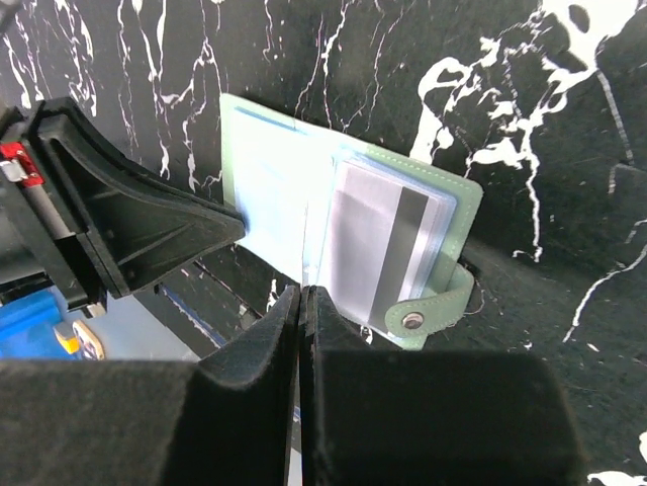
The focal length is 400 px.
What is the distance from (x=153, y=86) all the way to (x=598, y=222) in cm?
28.4

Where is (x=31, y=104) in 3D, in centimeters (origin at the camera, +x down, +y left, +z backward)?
(-15.7, 32.4, -43.6)

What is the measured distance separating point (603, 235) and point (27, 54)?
50.5 centimetres

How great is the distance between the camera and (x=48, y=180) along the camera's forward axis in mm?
173

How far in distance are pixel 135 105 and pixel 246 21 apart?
0.14 meters

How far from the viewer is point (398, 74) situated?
0.17 m

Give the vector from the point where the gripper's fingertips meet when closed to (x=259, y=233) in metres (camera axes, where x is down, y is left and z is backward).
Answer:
(-0.026, 0.035, -0.113)

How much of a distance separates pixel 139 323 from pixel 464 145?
462 mm

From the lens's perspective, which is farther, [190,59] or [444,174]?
[190,59]

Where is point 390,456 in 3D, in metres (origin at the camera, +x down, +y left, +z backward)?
(0.015, -0.005, -0.029)

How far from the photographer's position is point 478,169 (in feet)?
0.54

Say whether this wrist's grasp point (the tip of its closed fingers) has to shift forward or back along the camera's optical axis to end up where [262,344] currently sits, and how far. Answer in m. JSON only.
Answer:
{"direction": "back", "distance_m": 0.063}

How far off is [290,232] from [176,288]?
20.4 centimetres

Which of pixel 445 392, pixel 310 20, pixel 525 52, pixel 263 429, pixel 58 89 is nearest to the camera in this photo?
pixel 445 392

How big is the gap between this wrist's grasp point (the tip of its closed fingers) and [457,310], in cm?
7.8

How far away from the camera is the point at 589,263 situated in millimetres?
153

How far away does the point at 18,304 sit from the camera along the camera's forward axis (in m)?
0.69

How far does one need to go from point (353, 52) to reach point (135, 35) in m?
0.18

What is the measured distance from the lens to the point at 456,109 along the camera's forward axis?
16.2 cm

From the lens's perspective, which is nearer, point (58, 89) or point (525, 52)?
point (525, 52)

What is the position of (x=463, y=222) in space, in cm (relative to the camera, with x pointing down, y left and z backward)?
(-1.1, -6.2, -17.8)

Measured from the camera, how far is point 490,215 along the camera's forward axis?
17.0 centimetres

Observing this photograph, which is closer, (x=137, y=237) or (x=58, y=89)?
(x=137, y=237)

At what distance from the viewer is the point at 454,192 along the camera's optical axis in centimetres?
17.4

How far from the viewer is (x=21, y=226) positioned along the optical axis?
0.18m

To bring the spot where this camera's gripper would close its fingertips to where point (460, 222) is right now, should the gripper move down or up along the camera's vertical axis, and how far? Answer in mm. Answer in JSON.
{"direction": "up", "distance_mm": 28}

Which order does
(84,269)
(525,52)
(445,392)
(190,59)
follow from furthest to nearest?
(190,59) > (84,269) > (525,52) > (445,392)
